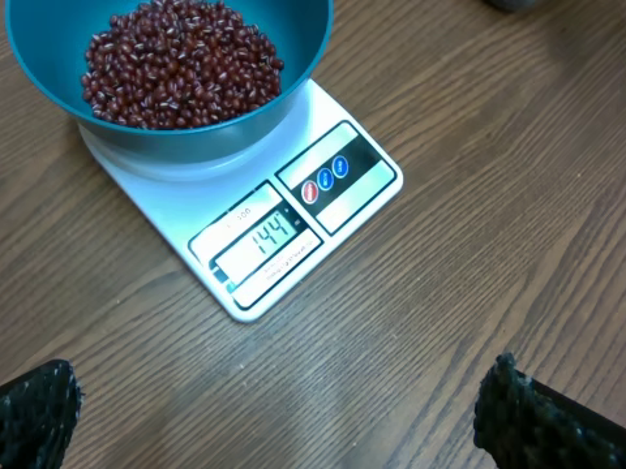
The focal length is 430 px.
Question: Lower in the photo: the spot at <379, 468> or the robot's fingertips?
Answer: The spot at <379, 468>.

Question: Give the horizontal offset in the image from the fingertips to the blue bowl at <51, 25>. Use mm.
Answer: 135 mm to the left.

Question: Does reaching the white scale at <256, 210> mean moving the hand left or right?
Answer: Left.

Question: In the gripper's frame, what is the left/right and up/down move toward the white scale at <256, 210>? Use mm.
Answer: 19 mm to the left / 32 mm down.

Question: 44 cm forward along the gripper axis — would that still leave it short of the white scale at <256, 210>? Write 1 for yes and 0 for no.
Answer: 0

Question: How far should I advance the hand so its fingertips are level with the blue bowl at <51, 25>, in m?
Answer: 0.198 m.

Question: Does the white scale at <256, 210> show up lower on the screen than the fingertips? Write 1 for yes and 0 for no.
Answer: 0.

